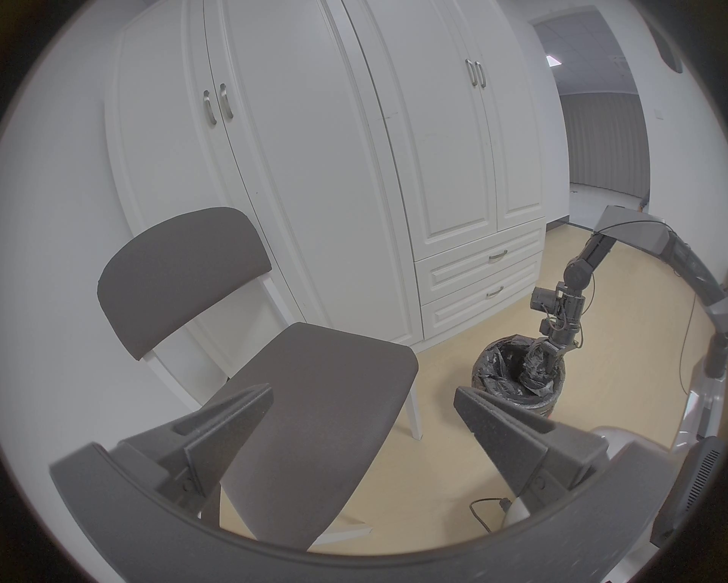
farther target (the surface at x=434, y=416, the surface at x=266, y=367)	surface at x=434, y=416
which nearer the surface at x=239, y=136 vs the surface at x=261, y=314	surface at x=239, y=136
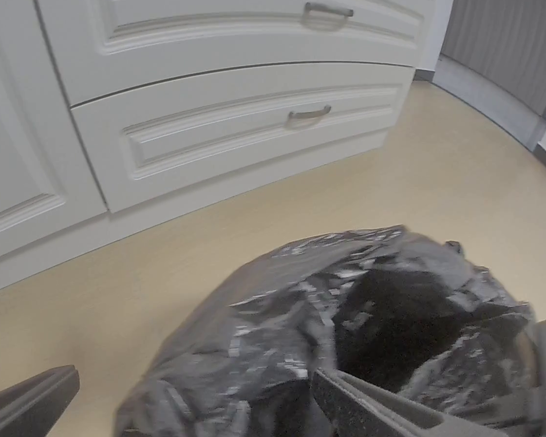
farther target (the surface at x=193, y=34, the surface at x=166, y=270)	surface at x=166, y=270
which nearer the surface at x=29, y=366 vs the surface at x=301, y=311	surface at x=301, y=311
